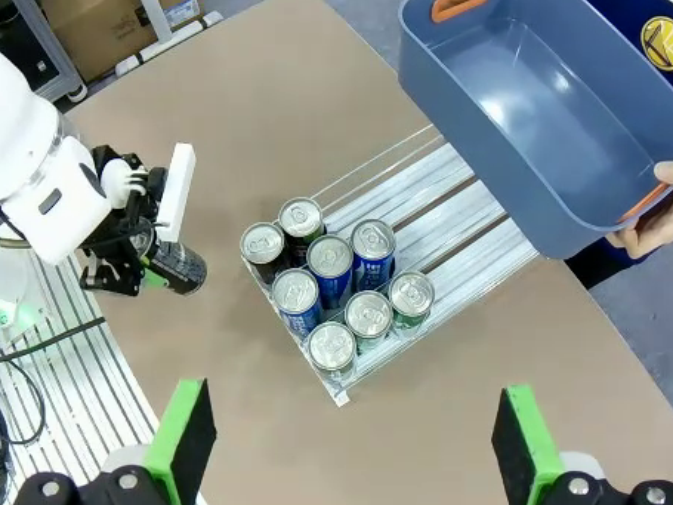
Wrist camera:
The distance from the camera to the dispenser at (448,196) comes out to 0.769 meters.
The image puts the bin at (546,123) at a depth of 0.541 meters.
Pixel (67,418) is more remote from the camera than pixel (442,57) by 0.230 meters.
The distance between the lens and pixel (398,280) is 0.582 meters.
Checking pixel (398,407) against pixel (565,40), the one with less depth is pixel (565,40).
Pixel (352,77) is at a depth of 0.858 meters.
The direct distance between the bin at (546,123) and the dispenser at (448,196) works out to 0.243 meters.
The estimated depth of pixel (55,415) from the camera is 0.805 meters.
